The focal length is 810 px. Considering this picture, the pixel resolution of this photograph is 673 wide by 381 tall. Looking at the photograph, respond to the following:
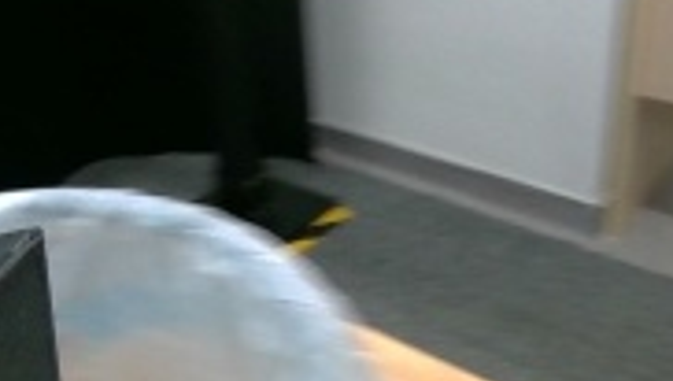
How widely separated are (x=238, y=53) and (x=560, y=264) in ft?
2.659

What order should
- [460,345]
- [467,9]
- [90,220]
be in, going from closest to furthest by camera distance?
[90,220] → [460,345] → [467,9]

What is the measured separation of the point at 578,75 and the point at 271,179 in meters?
0.742

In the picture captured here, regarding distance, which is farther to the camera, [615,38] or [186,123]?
[186,123]

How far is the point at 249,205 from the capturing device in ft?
6.112

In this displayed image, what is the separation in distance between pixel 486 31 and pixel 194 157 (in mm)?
748

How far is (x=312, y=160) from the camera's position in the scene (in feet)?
6.965

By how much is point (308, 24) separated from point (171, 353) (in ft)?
5.613

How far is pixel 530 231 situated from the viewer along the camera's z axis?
1.820 metres

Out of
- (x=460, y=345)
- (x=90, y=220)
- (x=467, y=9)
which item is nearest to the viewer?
(x=90, y=220)

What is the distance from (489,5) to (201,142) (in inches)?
28.95

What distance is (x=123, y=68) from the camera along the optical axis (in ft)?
5.863

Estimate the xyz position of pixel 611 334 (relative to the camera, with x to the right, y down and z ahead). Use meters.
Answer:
(0.519, 0.272, 1.505)

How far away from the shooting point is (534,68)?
5.758 ft

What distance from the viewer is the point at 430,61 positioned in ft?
6.300

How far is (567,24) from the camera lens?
5.461ft

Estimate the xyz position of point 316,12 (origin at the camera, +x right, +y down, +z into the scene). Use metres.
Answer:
(-0.052, -0.456, 2.083)

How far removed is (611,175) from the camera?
1.723 m

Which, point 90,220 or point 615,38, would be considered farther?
point 615,38

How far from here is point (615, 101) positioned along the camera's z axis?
5.387 feet

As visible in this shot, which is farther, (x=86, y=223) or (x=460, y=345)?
(x=460, y=345)

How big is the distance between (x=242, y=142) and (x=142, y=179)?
28.2 cm

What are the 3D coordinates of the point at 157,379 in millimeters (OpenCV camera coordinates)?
(-67, 71, 299)
